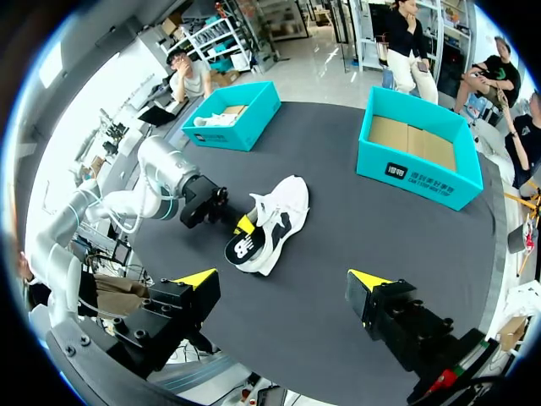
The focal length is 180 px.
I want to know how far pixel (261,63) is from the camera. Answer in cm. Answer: 245.8 cm.
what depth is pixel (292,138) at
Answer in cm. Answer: 61.4 cm.
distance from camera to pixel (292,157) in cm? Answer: 57.8 cm.
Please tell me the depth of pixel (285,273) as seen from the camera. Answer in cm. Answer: 44.0 cm.
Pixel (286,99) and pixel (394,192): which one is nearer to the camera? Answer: Pixel (394,192).
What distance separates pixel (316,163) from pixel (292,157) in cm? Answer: 8.9 cm.
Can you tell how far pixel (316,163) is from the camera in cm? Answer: 54.1 cm.
